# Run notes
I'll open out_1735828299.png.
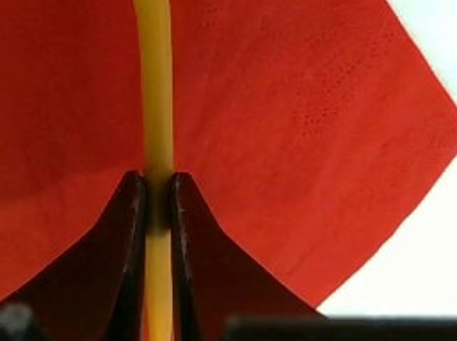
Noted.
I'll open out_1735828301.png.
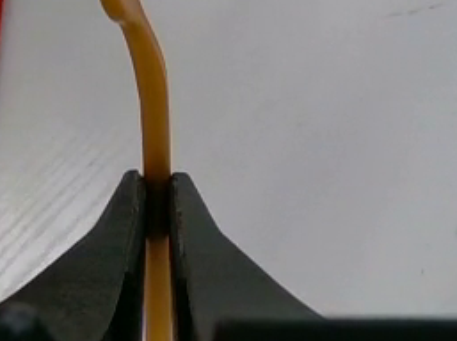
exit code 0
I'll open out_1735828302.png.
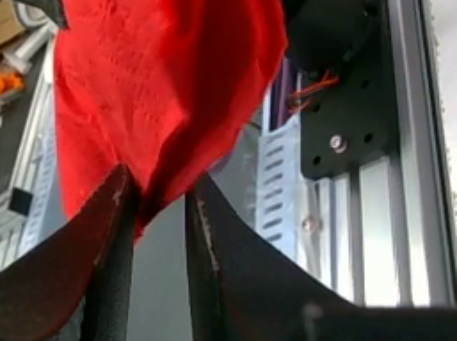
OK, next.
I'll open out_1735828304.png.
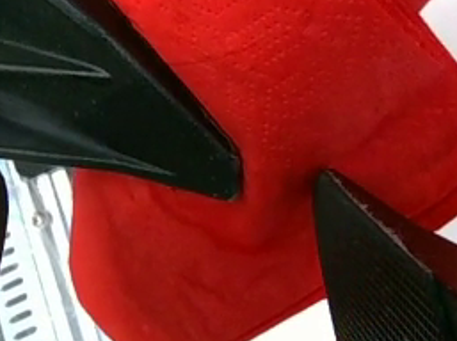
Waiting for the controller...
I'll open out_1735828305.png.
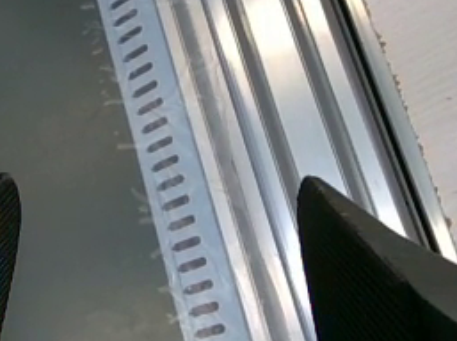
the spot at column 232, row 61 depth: 351mm
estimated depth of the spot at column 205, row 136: 359mm
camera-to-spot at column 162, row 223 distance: 372mm
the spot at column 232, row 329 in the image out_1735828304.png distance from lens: 165mm
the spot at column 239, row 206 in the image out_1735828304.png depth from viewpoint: 150mm
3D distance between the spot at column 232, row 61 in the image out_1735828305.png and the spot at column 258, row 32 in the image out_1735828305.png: 20mm
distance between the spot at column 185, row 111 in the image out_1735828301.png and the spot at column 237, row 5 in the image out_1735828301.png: 49mm
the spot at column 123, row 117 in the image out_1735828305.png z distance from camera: 388mm
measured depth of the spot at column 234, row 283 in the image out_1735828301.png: 88mm
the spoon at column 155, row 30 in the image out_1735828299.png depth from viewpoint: 134mm
